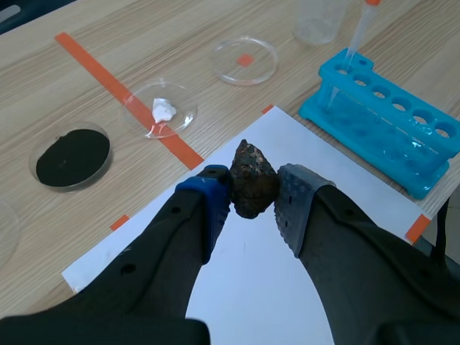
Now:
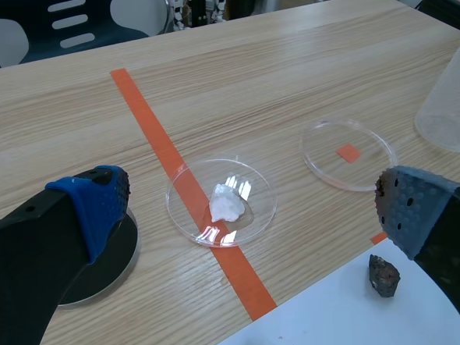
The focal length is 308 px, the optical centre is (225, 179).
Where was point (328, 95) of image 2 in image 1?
[229, 20]
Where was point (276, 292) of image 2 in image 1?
[203, 153]
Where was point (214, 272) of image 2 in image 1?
[163, 151]
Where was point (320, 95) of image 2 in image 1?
[223, 21]
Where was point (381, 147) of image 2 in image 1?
[268, 51]
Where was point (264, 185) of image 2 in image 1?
[188, 94]
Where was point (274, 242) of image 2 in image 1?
[199, 126]
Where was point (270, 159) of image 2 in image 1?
[190, 76]
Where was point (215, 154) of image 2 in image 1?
[150, 81]
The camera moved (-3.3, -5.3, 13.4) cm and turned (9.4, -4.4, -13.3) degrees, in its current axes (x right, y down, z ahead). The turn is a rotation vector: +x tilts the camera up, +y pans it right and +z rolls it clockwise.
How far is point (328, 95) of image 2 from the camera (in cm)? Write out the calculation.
In image 1: (229, 20)
Lens distortion: small
Without the rotation = (229, 20) rotated by (-9.4, 4.4, 13.3) degrees = (280, 86)
Parallax in x = 280 - 328 = -48 px
Pixels from centre = 280 - 225 = 55 px
Depth = (focal length * move right - pixels from centre * move ahead) / parallax = (308 * (-3.3) - 55 * 13.4) / (-48) = (-1016.4 - 737) / (-48) = -1753.4 / (-48) = 36.5 cm
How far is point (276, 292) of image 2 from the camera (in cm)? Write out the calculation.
In image 1: (203, 153)
Lens distortion: small
Without the rotation = (203, 153) rotated by (-9.4, 4.4, 13.3) degrees = (227, 202)
Parallax in y = 202 - 292 = -90 px
Pixels from centre = 202 - 179 = 23 px
Depth = (focal length * move down - pixels from centre * move ahead) / parallax = (308 * (-5.3) - 23 * 13.4) / (-90) = (-1632.4 - 308.2) / (-90) = -1940.6 / (-90) = 21.6 cm
